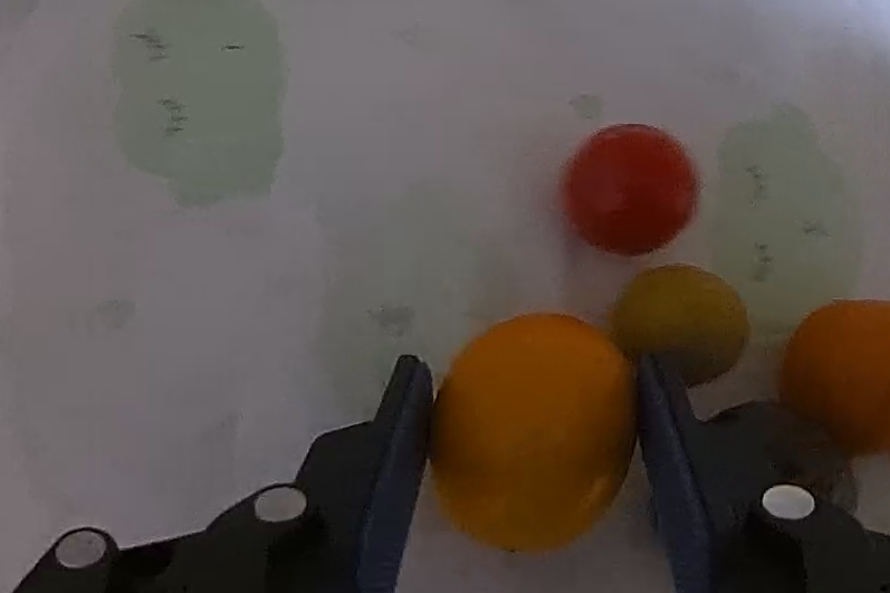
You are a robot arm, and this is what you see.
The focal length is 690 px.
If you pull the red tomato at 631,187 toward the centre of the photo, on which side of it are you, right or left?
Left
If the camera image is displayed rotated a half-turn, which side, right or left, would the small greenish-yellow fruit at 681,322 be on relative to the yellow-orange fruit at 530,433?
Left
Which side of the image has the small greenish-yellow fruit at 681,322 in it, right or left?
Right
